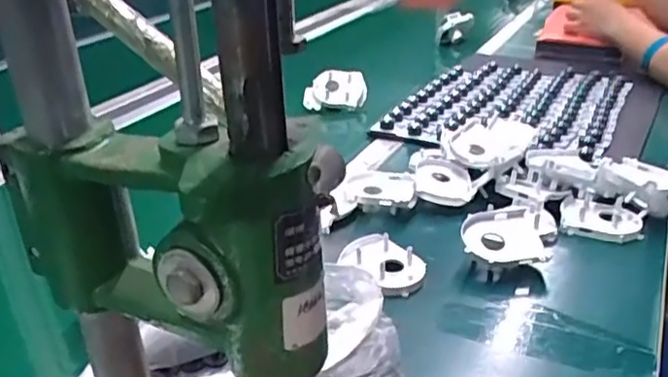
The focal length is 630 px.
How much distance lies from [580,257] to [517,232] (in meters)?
0.07

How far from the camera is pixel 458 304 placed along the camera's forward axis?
0.58 meters

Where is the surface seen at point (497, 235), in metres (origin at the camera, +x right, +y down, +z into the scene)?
(0.163, 0.047, 0.629)

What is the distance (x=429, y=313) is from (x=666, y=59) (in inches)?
26.36

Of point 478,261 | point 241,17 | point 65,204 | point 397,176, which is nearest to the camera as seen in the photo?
point 241,17

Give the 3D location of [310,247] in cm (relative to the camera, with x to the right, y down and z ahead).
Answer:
(-0.9, 2.3, 24.2)

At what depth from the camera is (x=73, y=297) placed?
30.0 cm

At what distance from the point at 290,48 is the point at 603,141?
2.332 ft

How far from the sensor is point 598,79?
1027 mm

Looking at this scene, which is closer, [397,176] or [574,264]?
[574,264]

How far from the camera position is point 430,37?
1.36m

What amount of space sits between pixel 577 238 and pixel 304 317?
47.8 centimetres

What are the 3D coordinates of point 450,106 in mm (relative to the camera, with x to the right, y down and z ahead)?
(180, -127, 974)

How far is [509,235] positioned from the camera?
631mm

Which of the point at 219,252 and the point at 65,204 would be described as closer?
the point at 219,252

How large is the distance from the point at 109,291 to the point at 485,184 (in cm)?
51.3

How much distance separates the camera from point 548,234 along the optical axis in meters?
0.65

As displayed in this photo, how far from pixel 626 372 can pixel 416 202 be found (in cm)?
28.7

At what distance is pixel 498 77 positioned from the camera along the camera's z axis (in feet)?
3.44

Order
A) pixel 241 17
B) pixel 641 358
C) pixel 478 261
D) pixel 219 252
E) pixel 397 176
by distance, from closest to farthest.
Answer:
pixel 241 17 → pixel 219 252 → pixel 641 358 → pixel 478 261 → pixel 397 176

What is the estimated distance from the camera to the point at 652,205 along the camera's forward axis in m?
0.66

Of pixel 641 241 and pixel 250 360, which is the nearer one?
pixel 250 360

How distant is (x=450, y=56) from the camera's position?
1.37 metres
